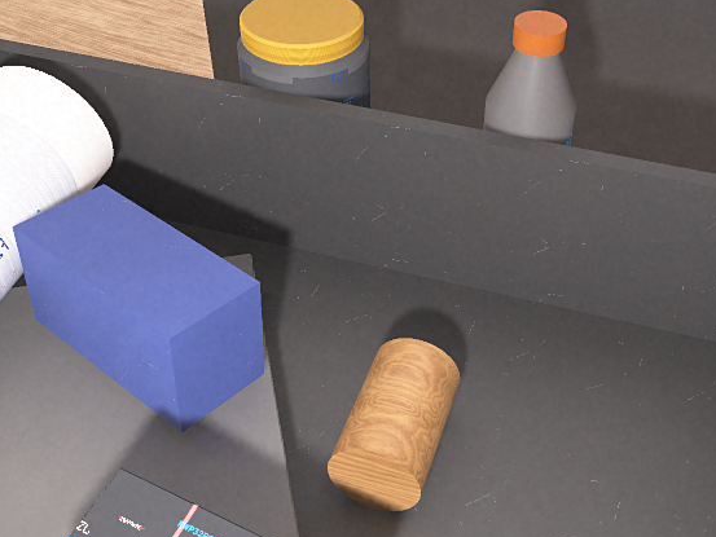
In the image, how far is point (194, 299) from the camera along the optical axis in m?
0.46

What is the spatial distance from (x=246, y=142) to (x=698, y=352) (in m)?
0.31

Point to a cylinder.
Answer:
(395, 426)

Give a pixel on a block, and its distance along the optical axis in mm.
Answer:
(144,303), 459 mm

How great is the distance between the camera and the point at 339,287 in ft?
1.99

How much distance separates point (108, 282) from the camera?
47.1 centimetres

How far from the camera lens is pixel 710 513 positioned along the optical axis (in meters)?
0.47

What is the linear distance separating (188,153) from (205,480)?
0.23m

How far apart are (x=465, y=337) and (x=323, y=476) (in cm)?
13.2

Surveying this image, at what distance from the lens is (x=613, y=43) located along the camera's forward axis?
81.3 cm

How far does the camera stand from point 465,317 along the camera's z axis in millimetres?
582

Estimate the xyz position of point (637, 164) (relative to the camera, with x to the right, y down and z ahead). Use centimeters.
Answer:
(15.8, -5.9, 50.4)

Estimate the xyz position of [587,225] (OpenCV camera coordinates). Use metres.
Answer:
(0.137, -0.026, 0.536)

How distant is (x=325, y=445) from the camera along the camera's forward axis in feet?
1.69

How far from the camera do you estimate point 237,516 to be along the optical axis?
45.1cm
